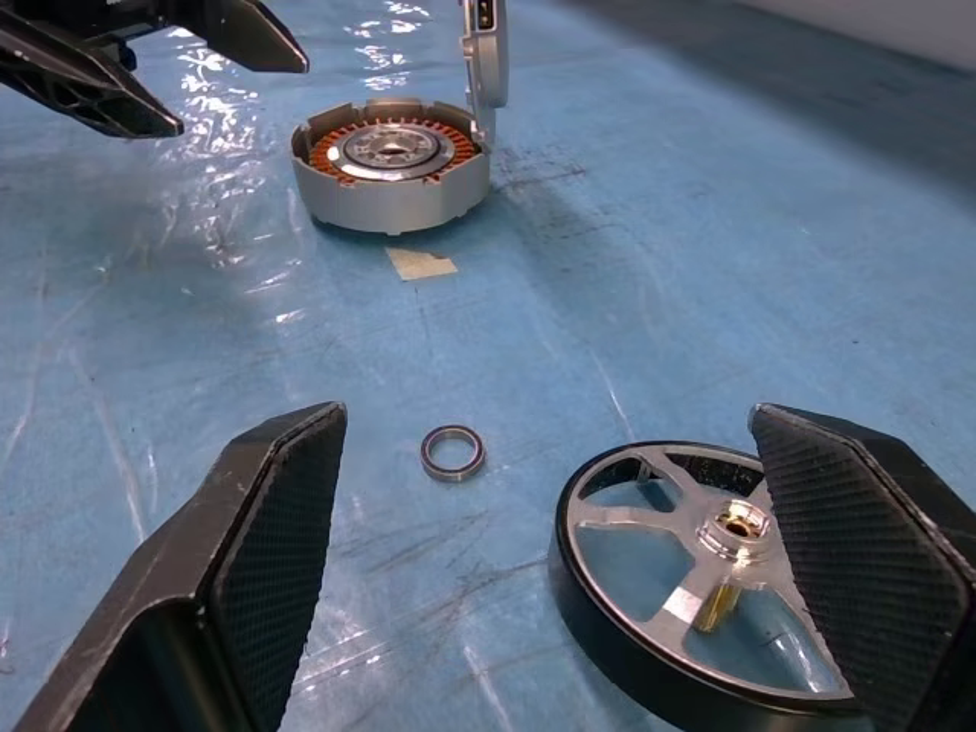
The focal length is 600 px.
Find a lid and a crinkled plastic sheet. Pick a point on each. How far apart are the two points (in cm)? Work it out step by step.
Lid: at (485, 23), depth ≈ 22.3 cm
Crinkled plastic sheet: at (723, 224), depth ≈ 30.0 cm
Offset across the image ≈ 13.4 cm
Depth offset = 30.0 - 22.3 = 7.7 cm
Total distance = √(offset across the image² + depth offset²) = √(13.4² + 7.7²) = 15.5 cm
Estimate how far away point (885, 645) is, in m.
0.07
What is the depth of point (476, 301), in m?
0.25
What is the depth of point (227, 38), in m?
0.26
